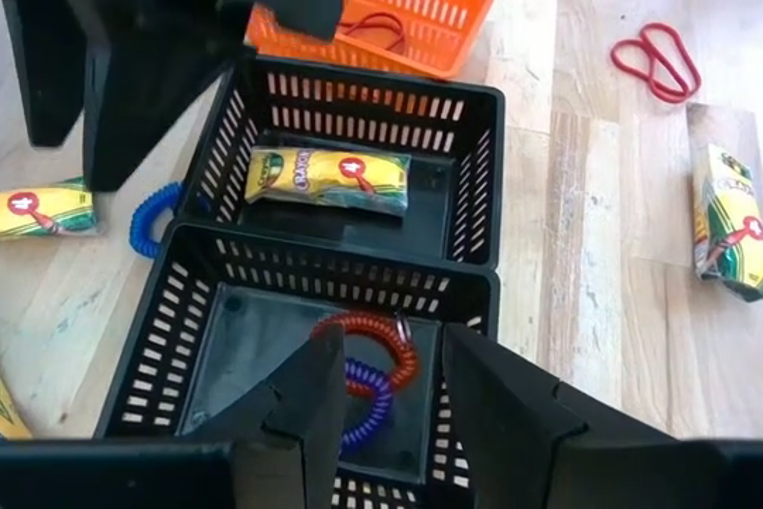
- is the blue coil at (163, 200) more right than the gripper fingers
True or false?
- false
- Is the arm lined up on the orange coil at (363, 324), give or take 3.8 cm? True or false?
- false
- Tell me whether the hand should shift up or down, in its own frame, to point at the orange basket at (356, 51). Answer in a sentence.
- To aim directly at the orange basket at (356, 51), the end effector must shift, in its own frame, up.
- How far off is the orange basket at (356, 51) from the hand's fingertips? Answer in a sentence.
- The distance separating the orange basket from the fingertips is 20.8 cm.
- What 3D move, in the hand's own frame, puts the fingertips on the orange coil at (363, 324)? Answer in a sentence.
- Measured from the fingertips in the gripper's own frame, the orange coil at (363, 324) lies 0.3 cm to the left, 5.9 cm down and 11.9 cm forward.
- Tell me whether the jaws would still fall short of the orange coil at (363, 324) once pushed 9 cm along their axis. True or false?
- true
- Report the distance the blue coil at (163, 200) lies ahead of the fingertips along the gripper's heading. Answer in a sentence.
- To be level with the blue coil at (163, 200), the gripper must still advance 17.5 cm.
